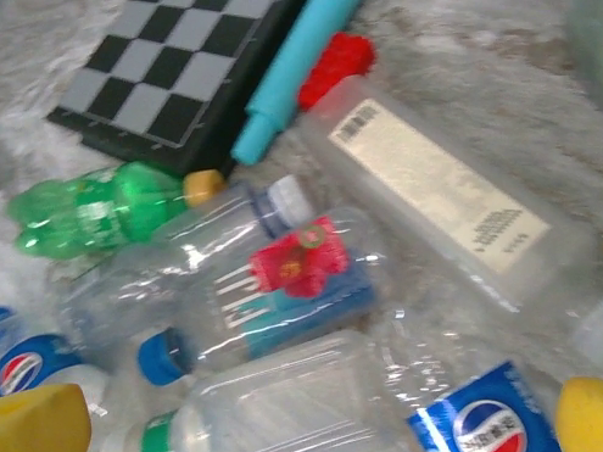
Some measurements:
**Question:** Which direction, right or left, gets the green plastic bottle at (110, 208) over to the blue-capped bottle at (272, 297)?
**Answer:** Right.

**Question:** which way should the checkerboard at (163, 89) move sideways to be horizontally centered in the image? one word please.
**Answer:** Right.

**Question:** Hey, in this wrist-cam shot, is the green plastic bottle at (110, 208) down or up from the blue-capped bottle at (272, 297)?
**Answer:** Up.

**Question:** Would the blue-capped bottle at (272, 297) turn out narrow enough for fingers spreading to 0.1 metres?
**Answer:** Yes.

**Question:** To drag the blue-capped bottle at (272, 297) across to the checkerboard at (163, 89), does it go up or down in the image?
**Answer:** Up.

